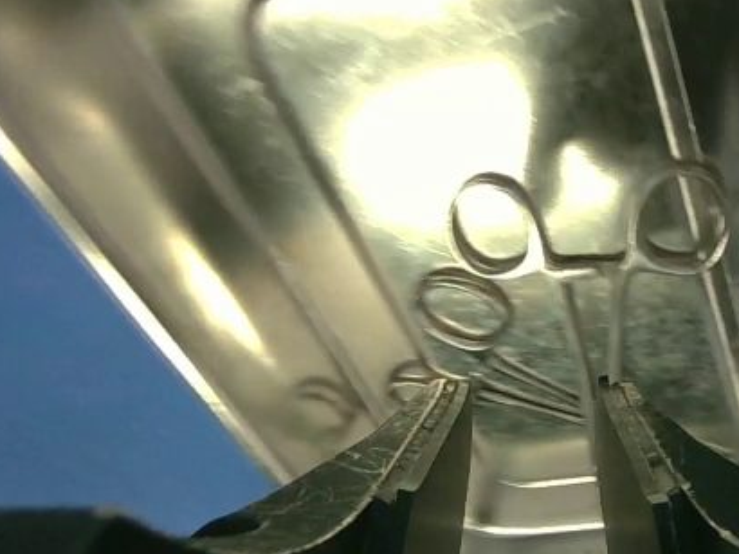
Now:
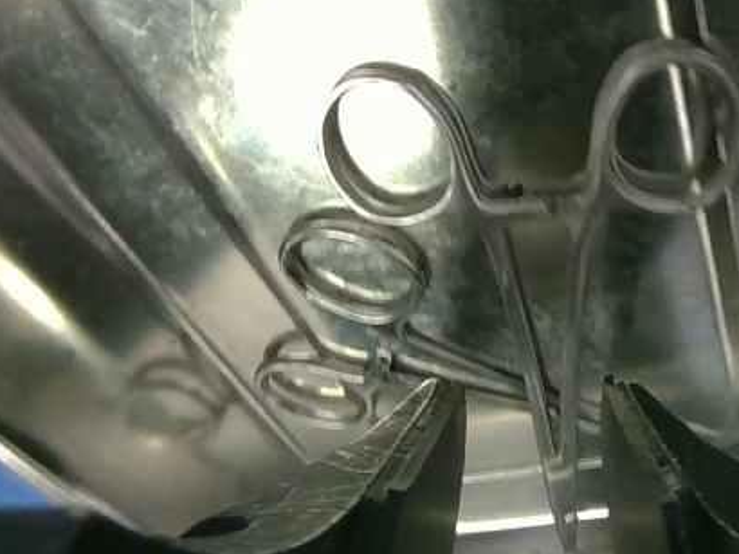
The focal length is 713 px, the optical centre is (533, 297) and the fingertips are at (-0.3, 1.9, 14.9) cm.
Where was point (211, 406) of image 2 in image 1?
[345, 415]
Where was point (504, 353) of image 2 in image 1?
[567, 378]
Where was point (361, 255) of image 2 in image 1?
[466, 301]
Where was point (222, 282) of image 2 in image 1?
[366, 320]
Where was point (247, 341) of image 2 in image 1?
[378, 366]
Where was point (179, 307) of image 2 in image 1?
[331, 338]
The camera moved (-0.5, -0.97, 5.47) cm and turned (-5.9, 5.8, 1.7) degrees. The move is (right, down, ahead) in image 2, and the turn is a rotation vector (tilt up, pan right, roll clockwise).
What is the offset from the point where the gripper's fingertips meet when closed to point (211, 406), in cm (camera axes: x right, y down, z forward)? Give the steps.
In image 1: (345, 415)
Lens distortion: small
Without the rotation = (345, 415) rotated by (5.9, -5.8, -1.7) degrees = (271, 350)
Parallax in x = 271 - 211 = 60 px
Pixels from centre = 271 - 533 = -262 px
Depth = (focal length * move right - pixels from centre * move ahead) / parallax = (713 * (-0.5) - (-262) * 5.47) / 60 = (-356.5 - (-1433.14)) / 60 = 1076.64 / 60 = 17.9 cm
Right of the camera = (x - centre x) * depth / focal length = (211 - 533) * 17.9 / 713 = -8.1 cm
Down from the camera = (y - centre y) * depth / focal length = (406 - 297) * 17.9 / 713 = 2.7 cm
From the fingertips = (right, down, depth) - fingertips = (-8.1, 2.7, 17.9) - (-0.3, 1.9, 14.9) = (-7.8, 0.8, 3.0) cm
Between the fingers? no
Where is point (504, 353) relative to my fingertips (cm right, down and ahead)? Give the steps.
In image 1: (567, 378)
Lens distortion: small
Without the rotation = (567, 378) rotated by (5.9, -5.8, -1.7) degrees = (496, 304)
Parallax in y = 304 - 353 = -49 px
Pixels from centre = 304 - 297 = 7 px
Depth = (focal length * move down - pixels from centre * move ahead) / parallax = (713 * (-0.97) - 7 * 5.47) / (-49) = (-691.61 - 38.29) / (-49) = -729.9 / (-49) = 14.9 cm
Right of the camera = (x - centre x) * depth / focal length = (504 - 533) * 14.9 / 713 = -0.6 cm
Down from the camera = (y - centre y) * depth / focal length = (353 - 297) * 14.9 / 713 = 1.2 cm
From the fingertips = (right, down, depth) - fingertips = (-0.6, 1.2, 14.9) - (-0.3, 1.9, 14.9) = (-0.3, -0.7, 0.0) cm
Between the fingers? maybe
